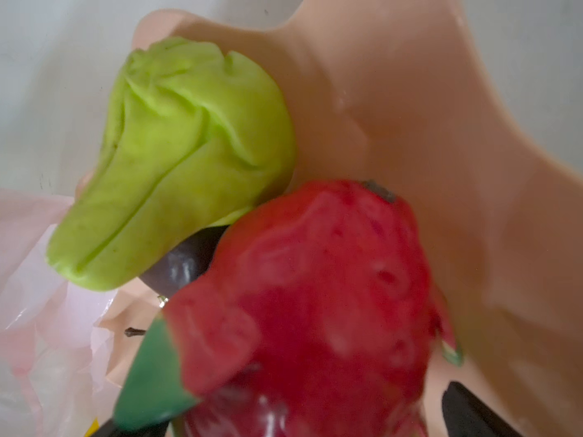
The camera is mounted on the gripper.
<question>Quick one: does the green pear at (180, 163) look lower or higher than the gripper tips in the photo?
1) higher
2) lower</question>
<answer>1</answer>
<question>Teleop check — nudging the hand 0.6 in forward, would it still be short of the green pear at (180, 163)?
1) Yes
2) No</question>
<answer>1</answer>
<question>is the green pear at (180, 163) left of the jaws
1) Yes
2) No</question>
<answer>1</answer>
